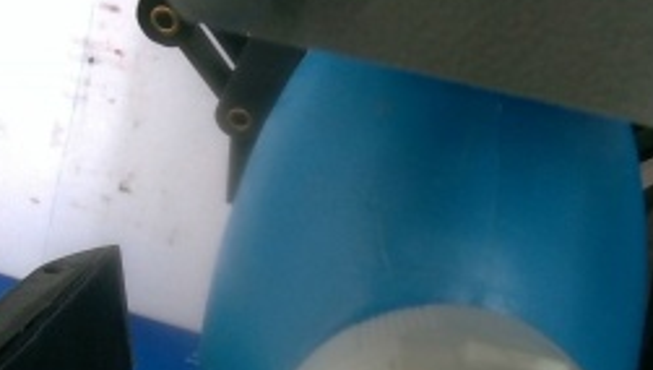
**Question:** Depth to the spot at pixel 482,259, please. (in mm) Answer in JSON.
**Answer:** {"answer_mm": 66}

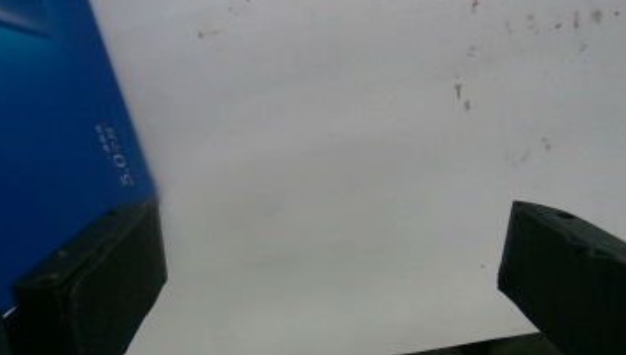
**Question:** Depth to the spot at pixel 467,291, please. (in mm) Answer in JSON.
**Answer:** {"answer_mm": 241}

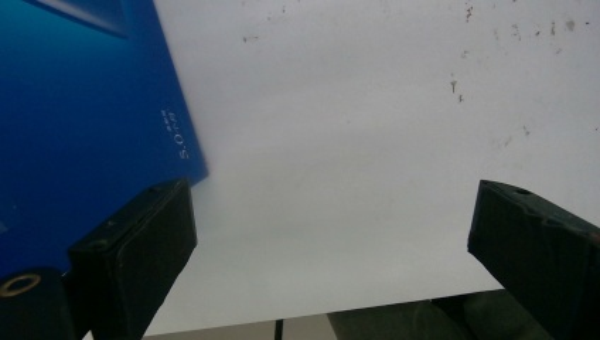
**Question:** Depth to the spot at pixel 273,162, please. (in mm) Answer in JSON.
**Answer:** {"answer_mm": 229}

